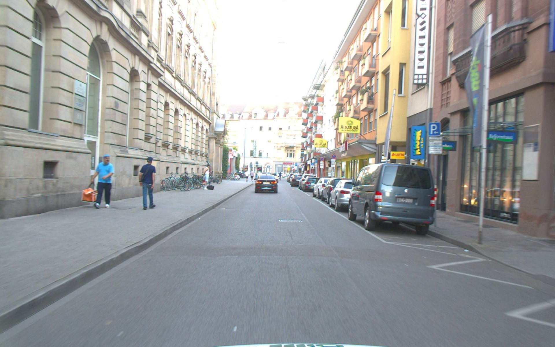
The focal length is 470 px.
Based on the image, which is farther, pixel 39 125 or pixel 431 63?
pixel 431 63

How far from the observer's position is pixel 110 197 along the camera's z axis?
15.7 meters

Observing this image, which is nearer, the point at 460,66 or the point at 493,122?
the point at 493,122

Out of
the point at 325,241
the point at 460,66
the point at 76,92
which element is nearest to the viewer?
the point at 325,241

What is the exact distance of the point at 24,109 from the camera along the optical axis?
12.2 meters

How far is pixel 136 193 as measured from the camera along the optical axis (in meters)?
21.7

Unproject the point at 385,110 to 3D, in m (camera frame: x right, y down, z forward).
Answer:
(6.69, -3.68, 30.25)

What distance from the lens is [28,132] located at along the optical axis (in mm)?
12441

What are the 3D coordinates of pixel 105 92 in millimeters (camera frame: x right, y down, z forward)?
(-7174, -3009, 18964)

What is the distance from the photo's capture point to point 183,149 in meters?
38.3

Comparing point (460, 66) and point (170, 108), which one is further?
point (170, 108)

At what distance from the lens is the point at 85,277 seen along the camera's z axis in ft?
21.0

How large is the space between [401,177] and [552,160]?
4.14 meters

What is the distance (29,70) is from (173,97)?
872 inches

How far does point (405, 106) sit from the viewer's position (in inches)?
1079

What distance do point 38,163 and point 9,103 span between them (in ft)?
5.81

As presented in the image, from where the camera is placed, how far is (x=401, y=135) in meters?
27.4

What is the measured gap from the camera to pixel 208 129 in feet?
178

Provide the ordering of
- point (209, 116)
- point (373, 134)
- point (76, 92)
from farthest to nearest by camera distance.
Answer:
1. point (209, 116)
2. point (373, 134)
3. point (76, 92)

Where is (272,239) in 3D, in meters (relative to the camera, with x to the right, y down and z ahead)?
(-0.22, 1.54, 10.91)

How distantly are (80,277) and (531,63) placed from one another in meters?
13.3

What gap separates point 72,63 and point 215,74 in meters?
40.2

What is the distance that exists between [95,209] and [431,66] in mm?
16873
